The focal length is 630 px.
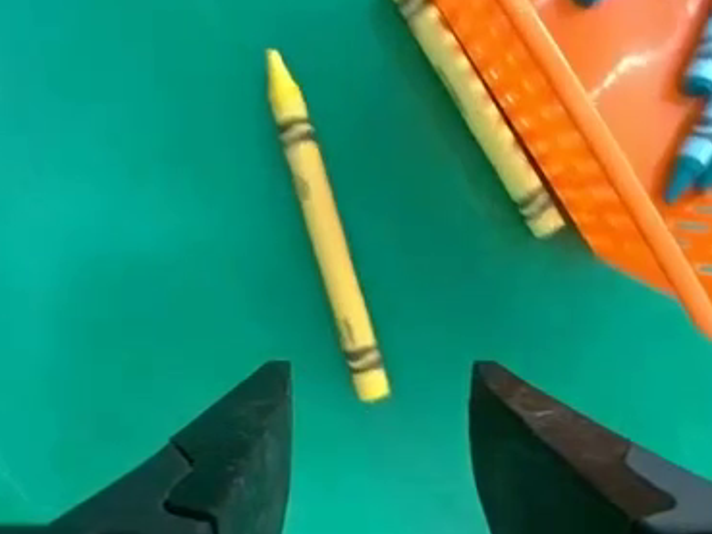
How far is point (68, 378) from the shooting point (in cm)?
15.8

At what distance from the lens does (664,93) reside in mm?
175

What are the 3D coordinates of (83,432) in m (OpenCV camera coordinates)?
(-0.071, 0.043, 0.158)

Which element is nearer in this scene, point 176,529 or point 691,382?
point 176,529

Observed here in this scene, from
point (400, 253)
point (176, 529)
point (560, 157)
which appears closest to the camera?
point (176, 529)

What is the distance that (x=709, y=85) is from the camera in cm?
16.9

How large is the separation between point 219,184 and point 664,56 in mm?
125

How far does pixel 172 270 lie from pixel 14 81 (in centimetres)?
6.1

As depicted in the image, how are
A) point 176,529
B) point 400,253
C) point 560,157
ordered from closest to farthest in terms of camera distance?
1. point 176,529
2. point 560,157
3. point 400,253

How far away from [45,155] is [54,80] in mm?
19

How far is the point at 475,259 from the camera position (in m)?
0.172

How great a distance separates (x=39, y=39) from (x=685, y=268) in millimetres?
156

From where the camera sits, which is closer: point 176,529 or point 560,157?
point 176,529

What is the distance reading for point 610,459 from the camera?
0.235 ft

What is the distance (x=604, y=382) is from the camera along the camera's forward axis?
0.584 feet

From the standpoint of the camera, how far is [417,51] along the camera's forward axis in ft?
0.555

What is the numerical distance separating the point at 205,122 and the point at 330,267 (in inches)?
1.95

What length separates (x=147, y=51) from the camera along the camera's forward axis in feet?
0.523

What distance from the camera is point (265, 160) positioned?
0.538 ft

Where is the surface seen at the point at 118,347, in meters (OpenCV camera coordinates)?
(-0.062, 0.021, 0.159)

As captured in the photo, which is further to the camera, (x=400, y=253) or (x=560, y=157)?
(x=400, y=253)

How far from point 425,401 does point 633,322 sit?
0.208 ft

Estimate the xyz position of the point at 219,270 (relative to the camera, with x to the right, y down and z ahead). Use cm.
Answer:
(-3.6, 0.1, 16.3)
